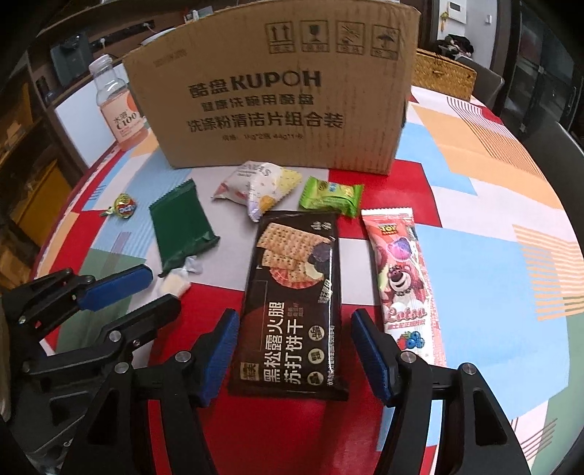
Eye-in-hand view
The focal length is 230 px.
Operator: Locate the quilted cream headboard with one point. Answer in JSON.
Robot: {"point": null}
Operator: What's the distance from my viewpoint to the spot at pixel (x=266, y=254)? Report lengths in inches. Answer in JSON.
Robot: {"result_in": 5.3}
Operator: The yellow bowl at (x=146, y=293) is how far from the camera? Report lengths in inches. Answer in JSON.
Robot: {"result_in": null}
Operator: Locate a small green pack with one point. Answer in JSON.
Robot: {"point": [330, 195]}
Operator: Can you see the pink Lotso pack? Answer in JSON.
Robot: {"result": true}
